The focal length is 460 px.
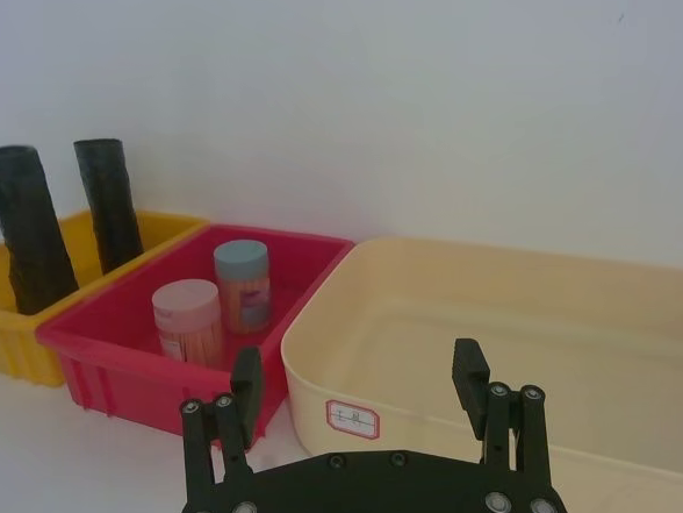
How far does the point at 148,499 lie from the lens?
286 millimetres

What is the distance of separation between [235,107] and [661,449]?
1.567 feet

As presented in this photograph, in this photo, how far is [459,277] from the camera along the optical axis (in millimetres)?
458

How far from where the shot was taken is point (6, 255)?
1.558 ft

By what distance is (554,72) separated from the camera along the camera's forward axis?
0.375 metres

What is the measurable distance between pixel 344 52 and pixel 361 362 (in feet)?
0.931

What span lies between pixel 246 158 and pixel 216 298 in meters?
0.204

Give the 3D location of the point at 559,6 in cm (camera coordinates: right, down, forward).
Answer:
(17.0, -19.6, 35.5)

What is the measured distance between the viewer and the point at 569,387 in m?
0.373

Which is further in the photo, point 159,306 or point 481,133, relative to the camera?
point 481,133

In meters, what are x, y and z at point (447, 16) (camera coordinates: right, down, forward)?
(0.089, -0.201, 0.382)

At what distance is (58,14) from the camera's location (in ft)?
1.665

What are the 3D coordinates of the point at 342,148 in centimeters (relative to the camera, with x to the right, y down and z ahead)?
(0.1, -10.9, 46.3)

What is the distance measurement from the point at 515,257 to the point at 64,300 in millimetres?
395

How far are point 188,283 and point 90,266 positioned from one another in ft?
0.892

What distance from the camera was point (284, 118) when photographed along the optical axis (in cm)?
47.0

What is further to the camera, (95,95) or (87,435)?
(95,95)

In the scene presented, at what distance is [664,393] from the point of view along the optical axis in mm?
364

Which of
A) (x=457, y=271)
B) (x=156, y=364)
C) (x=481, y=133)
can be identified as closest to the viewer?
(x=156, y=364)

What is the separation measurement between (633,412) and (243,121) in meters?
0.444

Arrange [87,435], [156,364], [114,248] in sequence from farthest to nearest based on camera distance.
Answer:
[114,248]
[87,435]
[156,364]

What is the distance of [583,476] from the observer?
22.0 centimetres

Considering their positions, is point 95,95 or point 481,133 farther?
point 95,95
